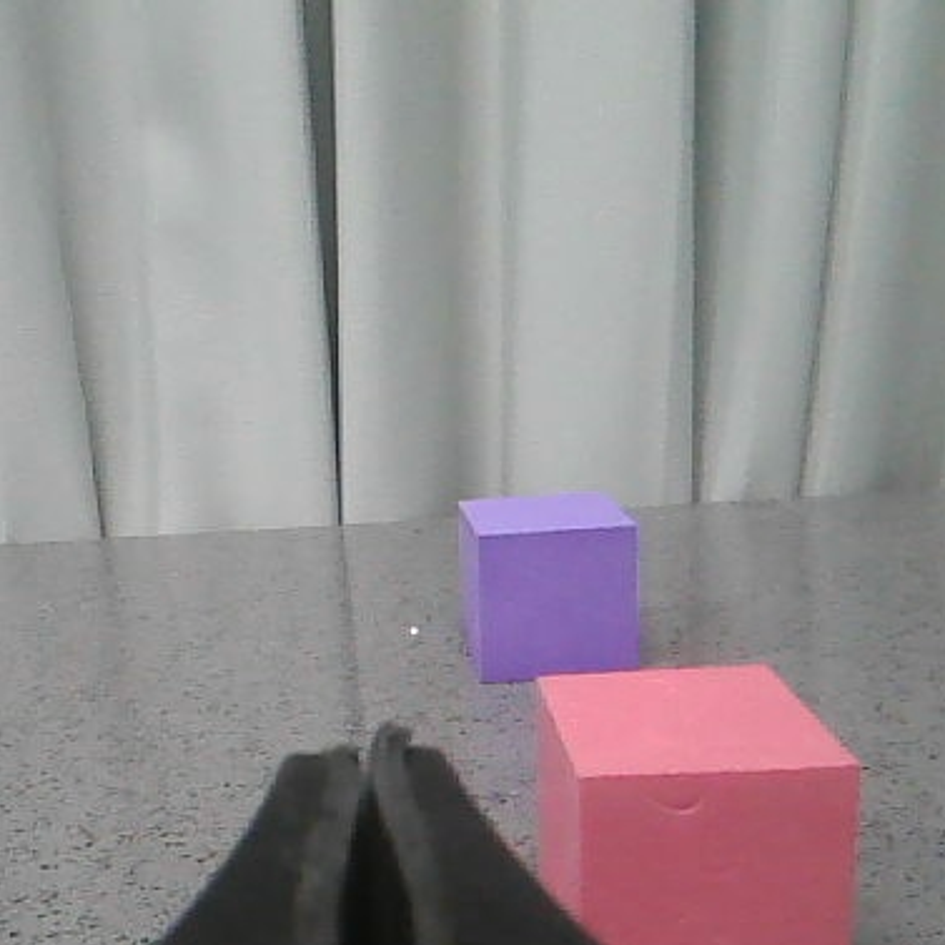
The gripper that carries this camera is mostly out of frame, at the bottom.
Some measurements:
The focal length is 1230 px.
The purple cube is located 356 mm from the end effector's fingertips.
